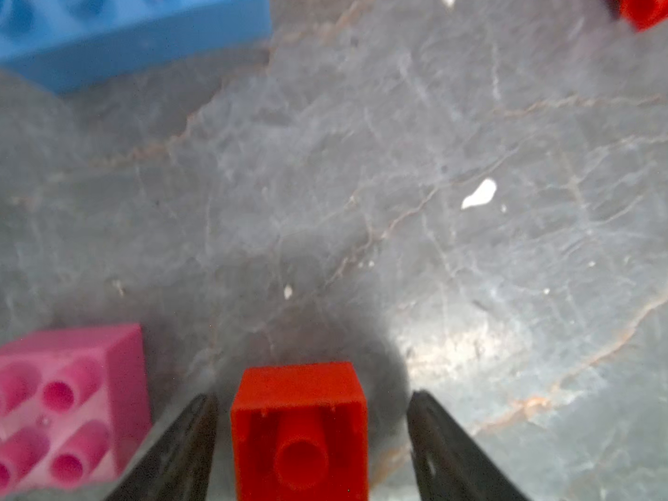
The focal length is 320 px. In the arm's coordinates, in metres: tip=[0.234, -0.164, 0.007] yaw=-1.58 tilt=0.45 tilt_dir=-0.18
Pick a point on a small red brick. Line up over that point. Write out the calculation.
Small red brick: at (299, 438)
Spot straight below the gripper: (311, 418)
Offset right in the image ≈ -0.005 m
Offset up in the image ≈ 0.007 m (as if seen from straight overhead; perspective puts the point's pixel below the landing spot)
Image right, in the arm's axes = (cos(yaw), sin(yaw)) = (cos(-1.58), sin(-1.58)) = (-0.009, -1.000)
Image up, in the arm's axes = (-sin(yaw), cos(yaw)) = (1.000, -0.009)
Move = offset right * image right + offset up * image up = -0.005 * (-0.009, -1.000) + 0.007 * (1.000, -0.009) = (0.007, 0.005) m
New position = tip + move = (0.234, -0.164) + (0.007, 0.005) = (0.241, -0.159) m
Length of the move = sqrt(0.007^2 + 0.005^2) = 0.009 m
Lined up before moving (within 0.02 m)? 0.009 < 0.02, so yes
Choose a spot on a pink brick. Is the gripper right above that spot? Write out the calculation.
Pink brick: at (57, 410)
Spot straight below the gripper: (311, 418)
Offset right in the image ≈ -0.059 m
Offset up in the image ≈ 0.016 m
Image right, in the arm's axes = (cos(yaw), sin(yaw)) = (cos(-1.58), sin(-1.58)) = (-0.009, -1.000)
Image up, in the arm's axes = (-sin(yaw), cos(yaw)) = (1.000, -0.009)
Move = offset right * image right + offset up * image up = -0.059 * (-0.009, -1.000) + 0.016 * (1.000, -0.009) = (0.017, 0.059) m
New position = tip + move = (0.234, -0.164) + (0.017, 0.059) = (0.251, -0.105) m
Length of the move = sqrt(0.017^2 + 0.059^2) = 0.061 m
Lined up (within 0.02 m)? 0.061 >= 0.02, so no
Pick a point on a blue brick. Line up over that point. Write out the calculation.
Blue brick: at (117, 20)
Spot straight below the gripper: (311, 418)
Offset right in the image ≈ -0.044 m
Offset up in the image ≈ 0.098 m
Image right, in the arm's axes = (cos(yaw), sin(yaw)) = (cos(-1.58), sin(-1.58)) = (-0.009, -1.000)
Image up, in the arm's axes = (-sin(yaw), cos(yaw)) = (1.000, -0.009)
Move = offset right * image right + offset up * image up = -0.044 * (-0.009, -1.000) + 0.098 * (1.000, -0.009) = (0.098, 0.043) m
New position = tip + move = (0.234, -0.164) + (0.098, 0.043) = (0.332, -0.121) m
Length of the move = sqrt(0.098^2 + 0.043^2) = 0.107 m
Lined up before moving (within 0.02 m)? 0.107 >= 0.02, so no
